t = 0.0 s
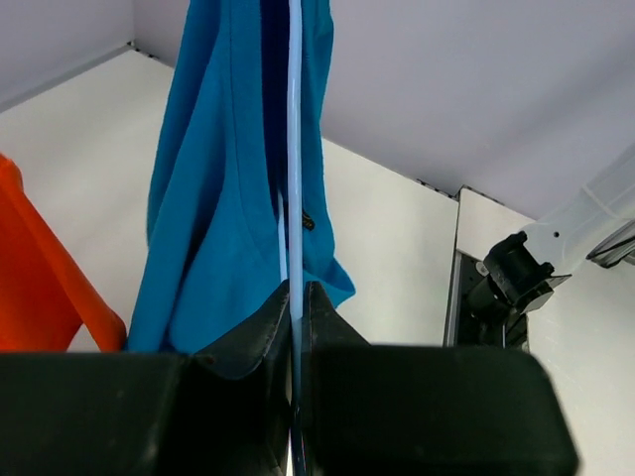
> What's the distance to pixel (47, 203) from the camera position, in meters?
0.479 meters
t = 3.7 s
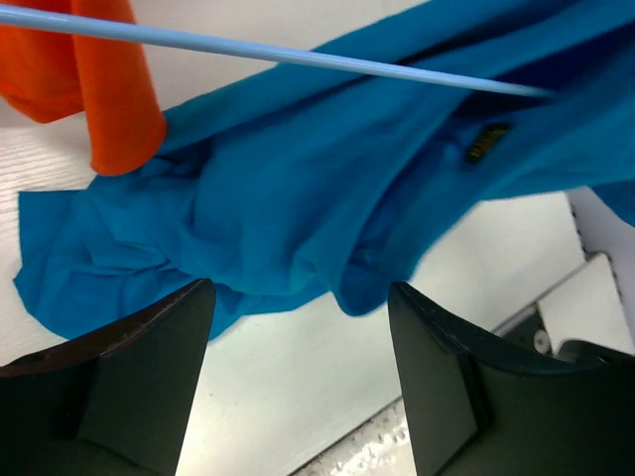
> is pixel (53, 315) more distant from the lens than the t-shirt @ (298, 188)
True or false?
True
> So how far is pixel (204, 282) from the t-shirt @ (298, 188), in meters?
0.079 meters
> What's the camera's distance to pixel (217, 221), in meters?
0.274 meters
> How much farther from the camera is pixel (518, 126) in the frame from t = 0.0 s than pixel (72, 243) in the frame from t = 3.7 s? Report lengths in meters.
0.400 meters
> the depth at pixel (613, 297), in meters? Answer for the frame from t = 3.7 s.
0.610 meters
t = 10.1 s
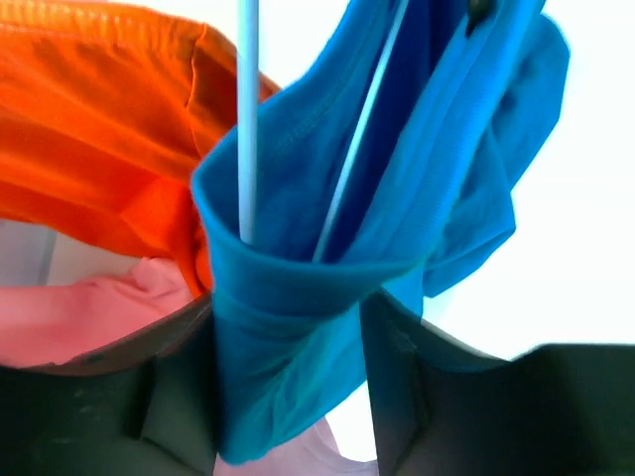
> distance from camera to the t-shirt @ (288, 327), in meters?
0.108 meters
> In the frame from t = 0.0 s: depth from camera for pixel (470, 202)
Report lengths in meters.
0.744 meters
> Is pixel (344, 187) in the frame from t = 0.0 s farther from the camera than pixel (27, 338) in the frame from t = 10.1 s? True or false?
True
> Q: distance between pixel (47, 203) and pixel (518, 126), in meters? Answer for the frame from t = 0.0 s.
0.729 meters
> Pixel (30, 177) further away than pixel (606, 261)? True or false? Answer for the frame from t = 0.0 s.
False
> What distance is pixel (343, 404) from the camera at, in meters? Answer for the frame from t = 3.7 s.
0.394 meters
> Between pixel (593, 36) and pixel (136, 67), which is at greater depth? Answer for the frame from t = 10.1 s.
Pixel (593, 36)
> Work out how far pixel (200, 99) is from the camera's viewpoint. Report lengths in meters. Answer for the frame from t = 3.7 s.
0.227 meters
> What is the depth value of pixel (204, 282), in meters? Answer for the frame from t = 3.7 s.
0.143 meters
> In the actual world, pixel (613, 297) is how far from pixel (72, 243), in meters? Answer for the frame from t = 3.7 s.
0.736 meters
